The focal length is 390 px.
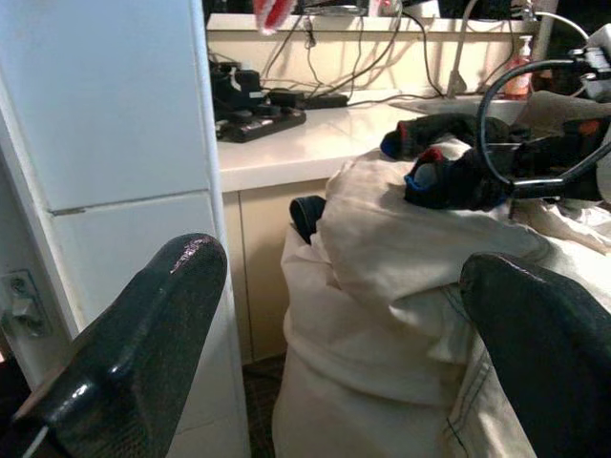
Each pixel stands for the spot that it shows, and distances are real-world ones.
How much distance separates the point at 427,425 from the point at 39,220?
346mm

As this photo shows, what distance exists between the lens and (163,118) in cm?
28.6

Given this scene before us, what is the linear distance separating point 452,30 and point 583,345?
1287mm

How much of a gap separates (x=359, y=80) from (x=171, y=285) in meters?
1.130

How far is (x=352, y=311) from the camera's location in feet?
1.108

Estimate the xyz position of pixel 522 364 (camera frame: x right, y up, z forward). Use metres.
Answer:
(0.044, -0.027, 0.078)

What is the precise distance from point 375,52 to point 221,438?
3.340 feet

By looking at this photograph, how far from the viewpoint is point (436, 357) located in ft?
1.020

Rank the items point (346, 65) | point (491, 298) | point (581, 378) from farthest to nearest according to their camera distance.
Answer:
point (346, 65)
point (491, 298)
point (581, 378)

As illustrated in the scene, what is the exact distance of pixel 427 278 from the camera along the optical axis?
0.960 feet

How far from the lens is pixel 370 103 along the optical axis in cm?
103.7

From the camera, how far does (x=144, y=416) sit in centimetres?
6.2

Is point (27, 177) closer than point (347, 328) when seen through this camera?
Yes

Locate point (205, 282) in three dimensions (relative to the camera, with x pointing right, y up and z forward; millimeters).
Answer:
(-24, -12, 89)

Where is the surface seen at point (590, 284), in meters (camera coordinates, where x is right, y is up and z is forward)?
(0.221, -0.040, 0.300)

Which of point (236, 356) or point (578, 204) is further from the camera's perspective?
point (236, 356)

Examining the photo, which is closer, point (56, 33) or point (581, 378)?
point (581, 378)

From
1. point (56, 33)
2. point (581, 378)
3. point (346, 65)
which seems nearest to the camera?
point (581, 378)

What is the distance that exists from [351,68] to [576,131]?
883mm

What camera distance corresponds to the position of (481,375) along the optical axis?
29.6cm

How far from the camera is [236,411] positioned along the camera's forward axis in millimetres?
452

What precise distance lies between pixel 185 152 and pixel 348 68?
88.4 cm

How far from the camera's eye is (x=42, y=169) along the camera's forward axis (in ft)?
0.863
